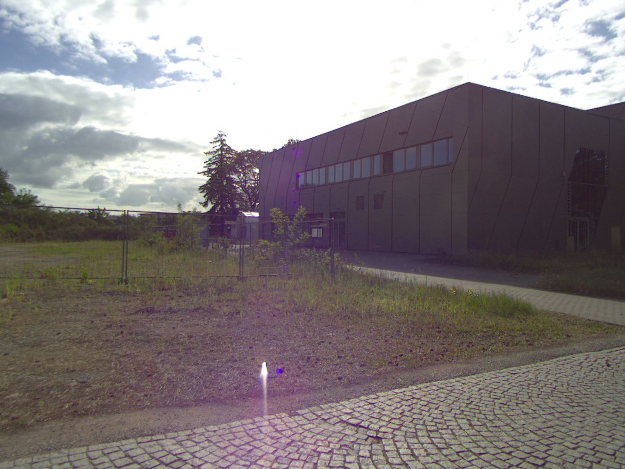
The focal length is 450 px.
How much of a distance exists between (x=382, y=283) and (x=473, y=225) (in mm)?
17572

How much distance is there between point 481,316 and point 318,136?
35015 mm

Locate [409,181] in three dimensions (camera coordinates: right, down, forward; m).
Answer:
(6.56, -3.44, 31.24)

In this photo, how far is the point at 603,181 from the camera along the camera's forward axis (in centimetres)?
3483

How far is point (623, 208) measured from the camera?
3604 centimetres

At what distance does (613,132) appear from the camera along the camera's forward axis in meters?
35.5

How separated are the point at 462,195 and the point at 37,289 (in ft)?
77.0

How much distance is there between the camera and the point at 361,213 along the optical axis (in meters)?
35.7

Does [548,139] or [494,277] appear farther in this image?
[548,139]

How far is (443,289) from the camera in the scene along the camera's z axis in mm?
10872

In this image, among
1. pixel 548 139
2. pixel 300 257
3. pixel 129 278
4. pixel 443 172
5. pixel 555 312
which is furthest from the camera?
pixel 548 139

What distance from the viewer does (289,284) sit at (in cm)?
1125

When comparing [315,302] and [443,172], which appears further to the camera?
[443,172]

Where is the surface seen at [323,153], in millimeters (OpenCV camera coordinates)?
(944, -6941, 40548)

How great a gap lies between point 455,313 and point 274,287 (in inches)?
183

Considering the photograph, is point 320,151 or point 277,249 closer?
point 277,249

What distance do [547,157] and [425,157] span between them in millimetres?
8113

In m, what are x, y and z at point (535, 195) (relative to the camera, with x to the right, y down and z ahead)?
(14.62, -2.50, 30.67)

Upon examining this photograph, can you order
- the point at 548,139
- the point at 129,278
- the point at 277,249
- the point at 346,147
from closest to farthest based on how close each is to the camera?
the point at 129,278, the point at 277,249, the point at 548,139, the point at 346,147

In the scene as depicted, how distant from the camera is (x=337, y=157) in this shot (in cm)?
3884

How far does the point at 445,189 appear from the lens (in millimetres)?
28427

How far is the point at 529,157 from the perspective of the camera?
30.3 meters

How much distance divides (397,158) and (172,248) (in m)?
18.0
